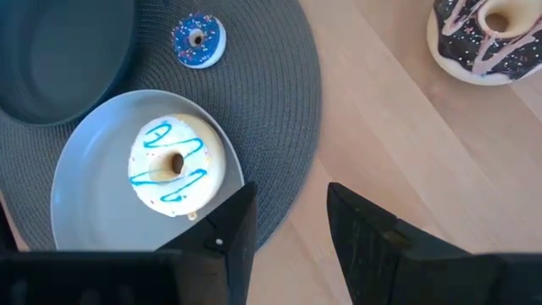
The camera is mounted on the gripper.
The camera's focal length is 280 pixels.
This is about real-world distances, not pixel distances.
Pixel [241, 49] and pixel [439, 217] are 21.2 centimetres apart.
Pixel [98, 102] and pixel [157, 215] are 12.0 centimetres apart.
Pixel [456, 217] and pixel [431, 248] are 17.4 centimetres apart.
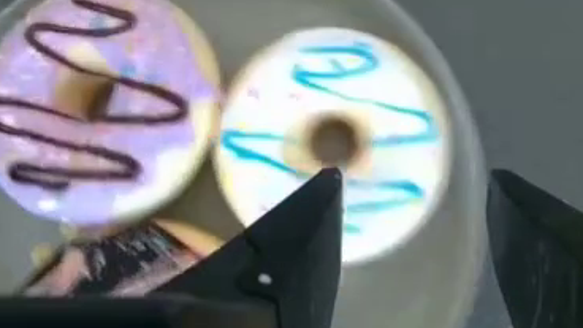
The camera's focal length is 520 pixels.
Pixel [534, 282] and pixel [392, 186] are 9.3 centimetres apart.
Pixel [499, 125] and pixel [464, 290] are 6.9 centimetres apart.
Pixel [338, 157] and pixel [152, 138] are 6.1 centimetres apart.
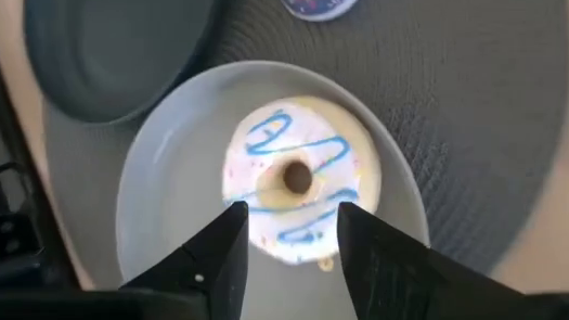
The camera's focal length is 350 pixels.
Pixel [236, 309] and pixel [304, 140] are 10.1 centimetres apart.
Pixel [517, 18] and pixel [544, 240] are 10.0 centimetres apart.
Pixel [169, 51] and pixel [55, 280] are 22.6 centimetres apart.
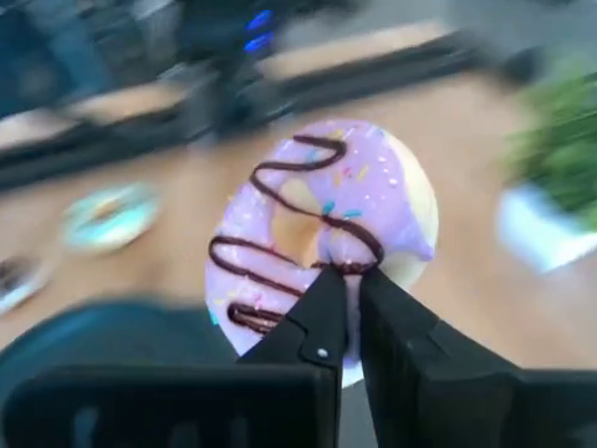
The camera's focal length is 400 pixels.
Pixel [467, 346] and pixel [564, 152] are 26.6 centimetres apart.
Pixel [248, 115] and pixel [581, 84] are 36.8 centimetres apart.
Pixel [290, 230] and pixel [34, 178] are 50.4 centimetres apart.
